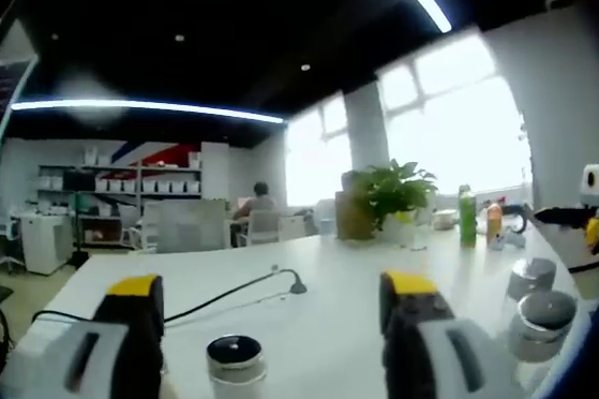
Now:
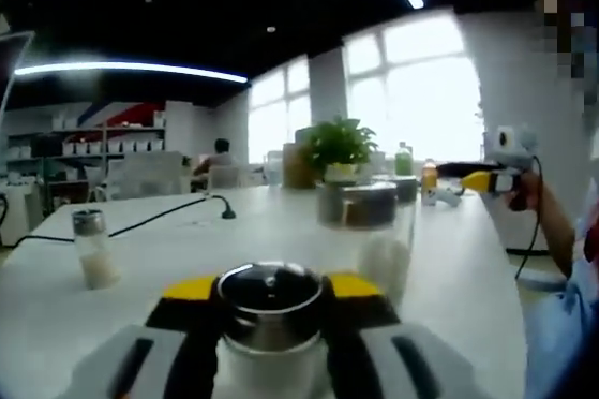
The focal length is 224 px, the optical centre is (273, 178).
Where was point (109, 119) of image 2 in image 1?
[144, 159]
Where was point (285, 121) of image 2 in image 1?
[324, 162]
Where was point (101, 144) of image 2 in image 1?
[135, 182]
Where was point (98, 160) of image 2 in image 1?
[132, 198]
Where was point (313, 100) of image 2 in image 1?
[352, 139]
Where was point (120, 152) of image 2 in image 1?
[155, 192]
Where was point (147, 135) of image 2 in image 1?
[183, 176]
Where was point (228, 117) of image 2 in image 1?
[265, 159]
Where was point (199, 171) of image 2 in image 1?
[239, 214]
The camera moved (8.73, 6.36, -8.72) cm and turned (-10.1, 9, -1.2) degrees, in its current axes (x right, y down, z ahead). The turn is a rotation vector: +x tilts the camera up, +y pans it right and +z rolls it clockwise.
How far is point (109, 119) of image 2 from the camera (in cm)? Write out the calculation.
Match in image 1: (144, 159)
Lens distortion: too large to triangulate
Estimated depth: about 391.8 cm
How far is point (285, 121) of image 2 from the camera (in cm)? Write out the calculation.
Match in image 1: (324, 162)
Lens distortion: small
With the camera's turn undone = (324, 162) rotated by (10.1, -9, 1.2) degrees = (290, 123)
Shift in x = 290 - 285 = 5 px, too small to triangulate
Estimated depth: about 379.9 cm
